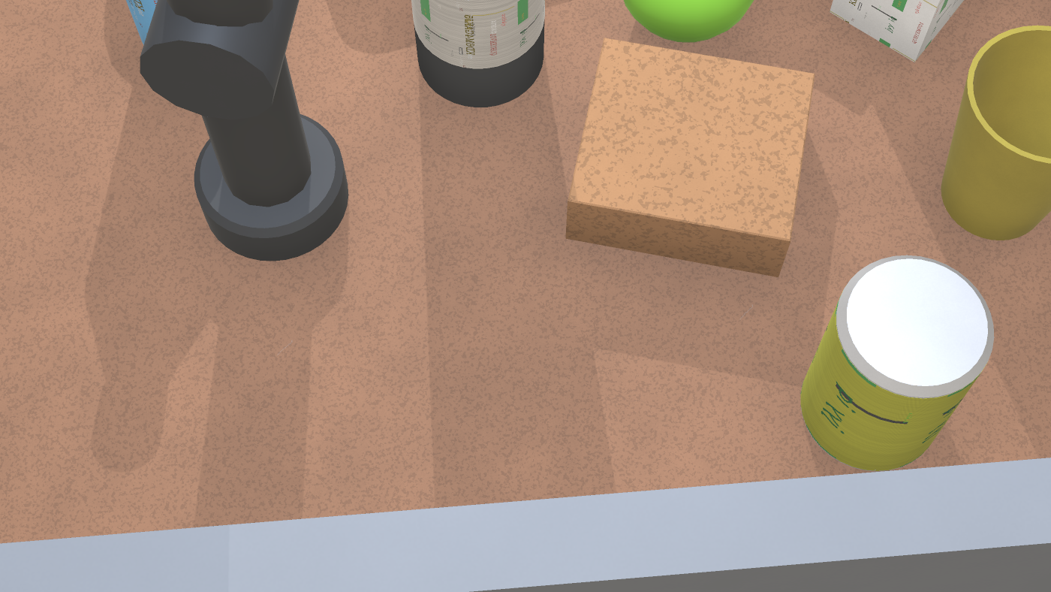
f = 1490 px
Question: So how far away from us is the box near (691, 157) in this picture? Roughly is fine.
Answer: approximately 32 in

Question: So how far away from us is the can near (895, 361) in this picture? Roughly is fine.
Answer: approximately 27 in

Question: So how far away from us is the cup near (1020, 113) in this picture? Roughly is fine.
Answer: approximately 33 in

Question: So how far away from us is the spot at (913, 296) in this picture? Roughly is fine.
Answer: approximately 28 in

